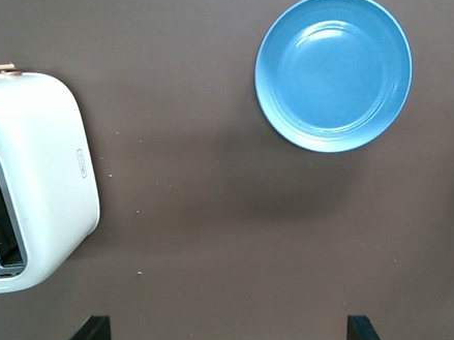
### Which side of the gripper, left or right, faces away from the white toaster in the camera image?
right

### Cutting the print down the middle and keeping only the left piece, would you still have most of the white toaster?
yes

